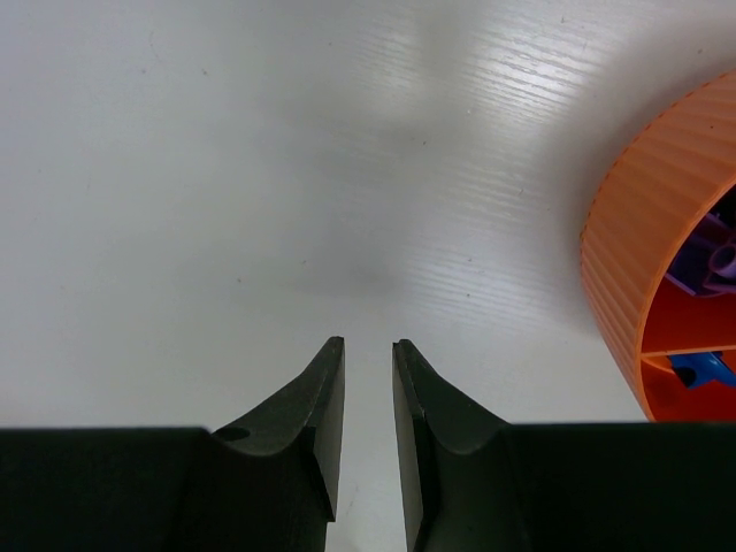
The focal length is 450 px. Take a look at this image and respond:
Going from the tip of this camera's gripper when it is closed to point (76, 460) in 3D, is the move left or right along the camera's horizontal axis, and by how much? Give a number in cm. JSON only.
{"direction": "left", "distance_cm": 1.9}

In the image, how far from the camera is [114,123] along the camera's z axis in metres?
0.225

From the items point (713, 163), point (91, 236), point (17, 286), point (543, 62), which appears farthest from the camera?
point (17, 286)

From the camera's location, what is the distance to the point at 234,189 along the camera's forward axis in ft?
0.764

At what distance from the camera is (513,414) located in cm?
27.5

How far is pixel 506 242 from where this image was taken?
0.227 metres

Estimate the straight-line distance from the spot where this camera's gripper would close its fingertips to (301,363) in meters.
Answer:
0.140

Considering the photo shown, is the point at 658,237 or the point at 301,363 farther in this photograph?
the point at 301,363

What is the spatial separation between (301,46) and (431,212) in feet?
0.314

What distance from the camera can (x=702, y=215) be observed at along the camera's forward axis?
0.398 feet

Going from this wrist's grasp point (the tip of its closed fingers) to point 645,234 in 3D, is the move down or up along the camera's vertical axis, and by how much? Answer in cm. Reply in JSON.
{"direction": "up", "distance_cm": 3.7}

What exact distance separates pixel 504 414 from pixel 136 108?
26.3cm

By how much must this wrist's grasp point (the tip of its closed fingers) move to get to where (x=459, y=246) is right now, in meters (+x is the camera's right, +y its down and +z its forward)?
(0.045, -0.039, 0.083)

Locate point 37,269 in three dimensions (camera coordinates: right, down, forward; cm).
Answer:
(-20.7, -0.7, 27.3)

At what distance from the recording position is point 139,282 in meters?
0.267

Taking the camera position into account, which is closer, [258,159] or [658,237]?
[658,237]

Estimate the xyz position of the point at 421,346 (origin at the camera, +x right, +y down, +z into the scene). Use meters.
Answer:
(0.026, 0.037, 0.261)

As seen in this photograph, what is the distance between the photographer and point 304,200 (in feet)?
0.758

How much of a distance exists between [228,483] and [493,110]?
19.5cm

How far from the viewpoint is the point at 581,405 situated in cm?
26.5

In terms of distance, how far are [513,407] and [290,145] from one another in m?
0.196

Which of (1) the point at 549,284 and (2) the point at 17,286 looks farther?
(2) the point at 17,286

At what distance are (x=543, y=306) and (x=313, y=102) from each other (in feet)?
0.509

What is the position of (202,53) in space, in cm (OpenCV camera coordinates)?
(-7.9, -10.5, 20.5)

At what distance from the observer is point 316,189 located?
22.7cm

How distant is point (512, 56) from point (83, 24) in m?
0.195

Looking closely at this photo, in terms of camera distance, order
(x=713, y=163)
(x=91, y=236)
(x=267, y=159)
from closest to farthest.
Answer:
(x=713, y=163) → (x=267, y=159) → (x=91, y=236)
